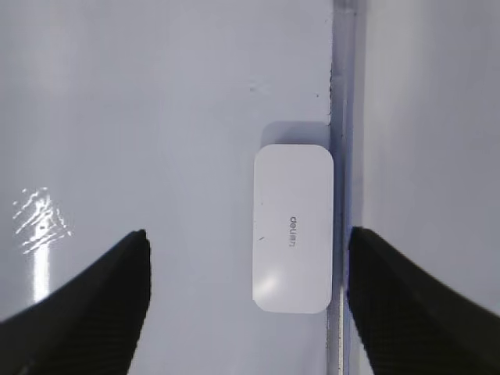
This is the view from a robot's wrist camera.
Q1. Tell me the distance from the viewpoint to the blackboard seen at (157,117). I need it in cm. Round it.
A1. Around 33cm.

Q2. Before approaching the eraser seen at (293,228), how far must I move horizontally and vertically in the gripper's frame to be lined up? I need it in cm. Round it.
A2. The in-plane displacement from the gripper axis to the eraser seen at (293,228) amounts to 4cm to the right and 9cm down.

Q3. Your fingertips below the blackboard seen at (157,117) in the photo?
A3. Yes.

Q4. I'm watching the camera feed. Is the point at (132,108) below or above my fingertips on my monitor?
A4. The point at (132,108) appears above the fingertips in the picture.

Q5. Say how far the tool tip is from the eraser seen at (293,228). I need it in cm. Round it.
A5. 19cm, roughly.

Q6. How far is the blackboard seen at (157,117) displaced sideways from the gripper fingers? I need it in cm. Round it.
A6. For the blackboard seen at (157,117): 7cm to the left.

